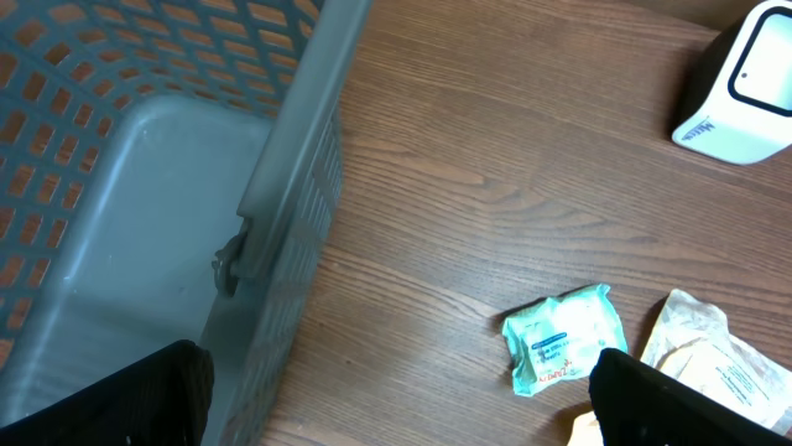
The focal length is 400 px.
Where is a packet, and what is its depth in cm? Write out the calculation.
Location: (559, 332)
Edge pixels: (512, 355), (619, 321)
Size in the image = √((619 - 512)² + (355 - 321)²) = 112 px
Actual size ≈ 10.5 cm
Depth = focal length × actual size / size in the image = 400 × 10.5 / 112 = 37.5 cm
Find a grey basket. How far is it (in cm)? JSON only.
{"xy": [163, 162], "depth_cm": 39.6}
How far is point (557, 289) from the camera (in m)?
0.397
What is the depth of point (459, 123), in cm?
42.8
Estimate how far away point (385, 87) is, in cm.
43.5
